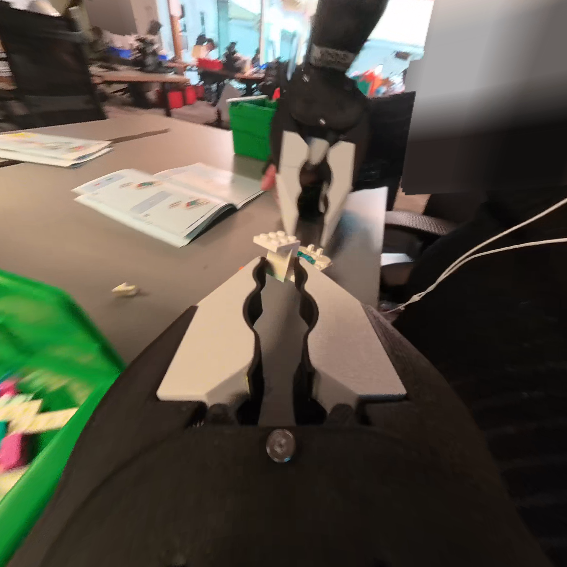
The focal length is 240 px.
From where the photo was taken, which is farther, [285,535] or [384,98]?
[384,98]

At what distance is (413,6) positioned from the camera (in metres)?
3.991

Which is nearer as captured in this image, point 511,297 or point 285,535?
point 285,535

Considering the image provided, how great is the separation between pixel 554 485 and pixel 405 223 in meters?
0.545

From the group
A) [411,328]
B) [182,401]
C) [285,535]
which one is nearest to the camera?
[285,535]

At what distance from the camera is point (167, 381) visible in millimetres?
67

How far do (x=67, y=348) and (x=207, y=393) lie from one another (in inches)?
3.21

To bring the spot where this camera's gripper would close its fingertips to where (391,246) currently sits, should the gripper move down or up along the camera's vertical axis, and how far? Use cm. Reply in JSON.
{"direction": "up", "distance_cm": 13.5}

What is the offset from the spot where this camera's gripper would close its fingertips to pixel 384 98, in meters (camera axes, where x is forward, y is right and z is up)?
(0.143, 0.125, 0.214)

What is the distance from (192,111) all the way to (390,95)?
594.5cm

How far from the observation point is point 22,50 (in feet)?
4.330

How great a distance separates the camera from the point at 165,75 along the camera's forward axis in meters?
2.737

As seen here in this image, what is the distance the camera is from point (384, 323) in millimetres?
87

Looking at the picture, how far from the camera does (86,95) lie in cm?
168.3

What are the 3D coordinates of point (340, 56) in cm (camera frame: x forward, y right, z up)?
(20.1, 4.8, 19.2)

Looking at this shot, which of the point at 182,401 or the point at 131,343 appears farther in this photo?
the point at 131,343

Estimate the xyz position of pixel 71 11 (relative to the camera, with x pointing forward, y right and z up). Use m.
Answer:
(4.542, -4.057, 5.201)

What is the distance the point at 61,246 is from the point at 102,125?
1.801ft

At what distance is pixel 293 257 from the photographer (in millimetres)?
139

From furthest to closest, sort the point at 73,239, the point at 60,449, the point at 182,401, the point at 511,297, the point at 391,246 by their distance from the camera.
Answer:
the point at 391,246 > the point at 73,239 > the point at 511,297 > the point at 60,449 > the point at 182,401

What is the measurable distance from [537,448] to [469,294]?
0.106m

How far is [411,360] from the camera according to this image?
7.3 cm

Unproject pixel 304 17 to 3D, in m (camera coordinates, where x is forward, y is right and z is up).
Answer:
(4.774, 0.412, 5.331)

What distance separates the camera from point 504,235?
0.191m

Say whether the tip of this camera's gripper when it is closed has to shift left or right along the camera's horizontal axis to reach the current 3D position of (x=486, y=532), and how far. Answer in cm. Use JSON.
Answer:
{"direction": "right", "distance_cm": 3.4}

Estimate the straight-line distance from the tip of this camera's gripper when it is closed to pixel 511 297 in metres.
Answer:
0.161

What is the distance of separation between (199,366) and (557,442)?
0.176 metres
